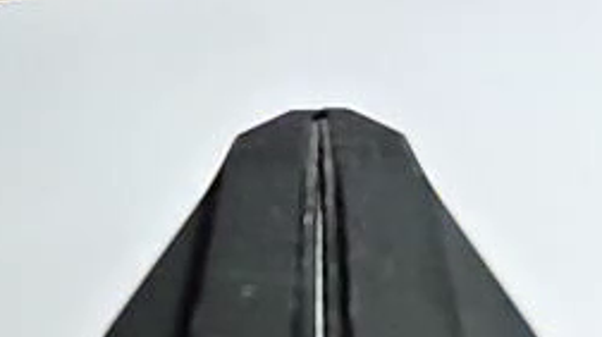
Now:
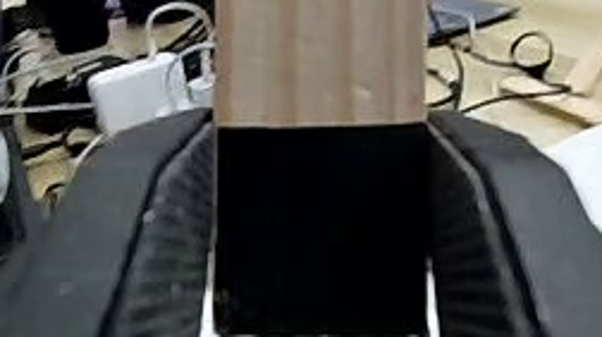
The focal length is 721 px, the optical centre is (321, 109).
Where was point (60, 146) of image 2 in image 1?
out of view
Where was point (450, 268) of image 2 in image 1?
on the gripper
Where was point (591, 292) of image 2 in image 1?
on the gripper
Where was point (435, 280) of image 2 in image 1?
on the gripper
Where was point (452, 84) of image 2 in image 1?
out of view
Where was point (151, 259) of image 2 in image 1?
on the gripper
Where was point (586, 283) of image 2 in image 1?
on the gripper
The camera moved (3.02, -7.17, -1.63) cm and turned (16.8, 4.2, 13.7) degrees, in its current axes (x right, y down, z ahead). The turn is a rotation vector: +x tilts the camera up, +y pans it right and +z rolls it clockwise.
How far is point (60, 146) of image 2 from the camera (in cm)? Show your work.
Match in image 1: out of view, so can't triangulate
Depth by eye ≈ 75.1 cm
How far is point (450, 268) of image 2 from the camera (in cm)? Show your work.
Match in image 1: it moves with the camera, so can't triangulate
Depth by eye ≈ 8.5 cm
